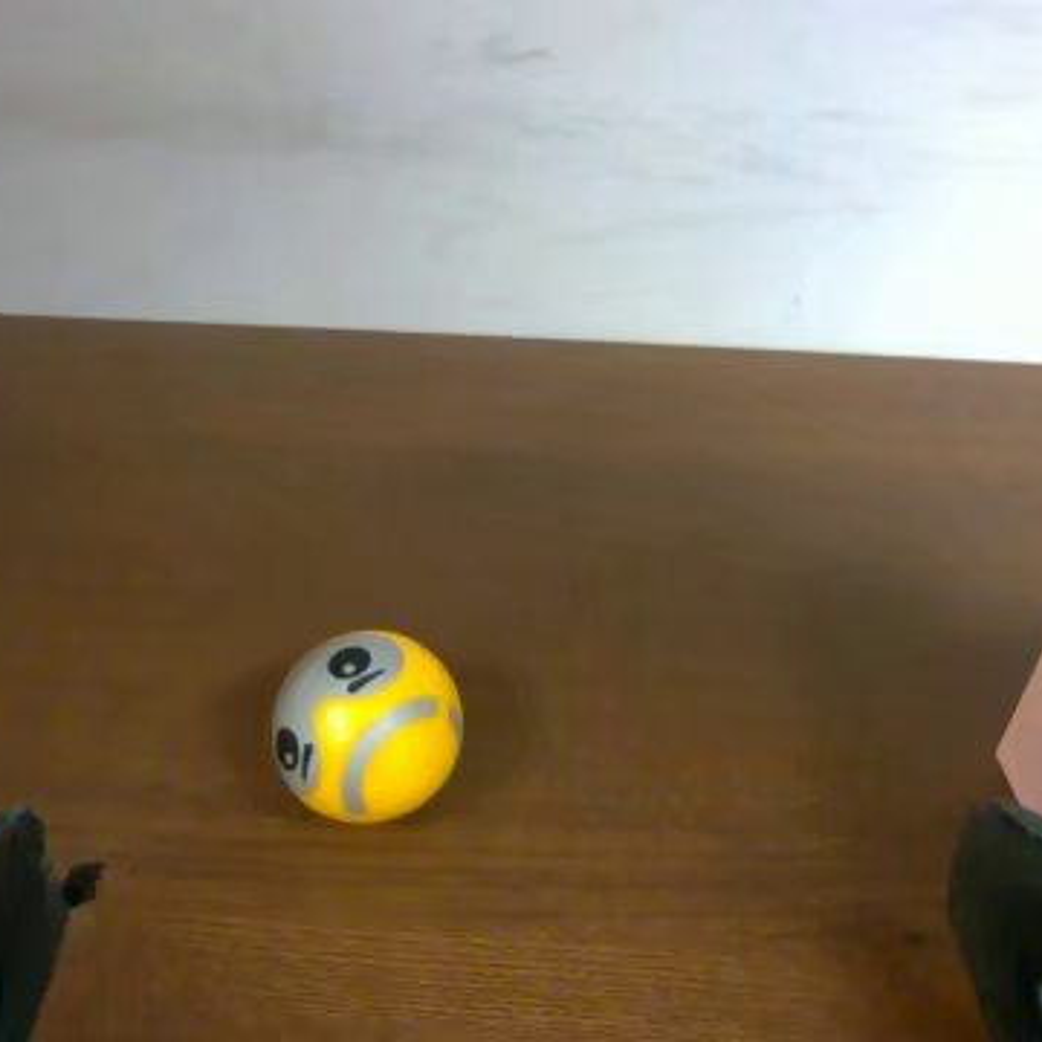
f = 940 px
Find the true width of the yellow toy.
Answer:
5.7 cm
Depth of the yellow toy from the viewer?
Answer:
27.4 cm
